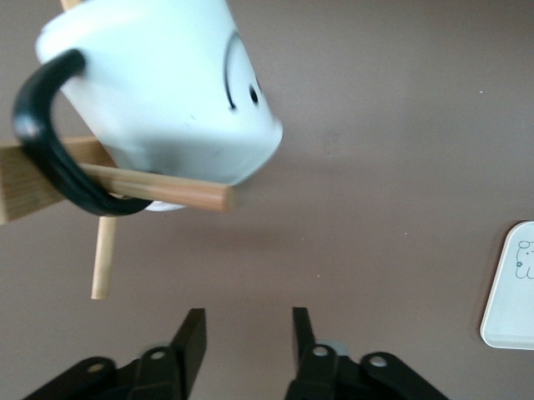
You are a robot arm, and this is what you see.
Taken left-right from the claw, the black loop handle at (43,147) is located 2.4 inches left.
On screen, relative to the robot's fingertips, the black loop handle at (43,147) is higher.
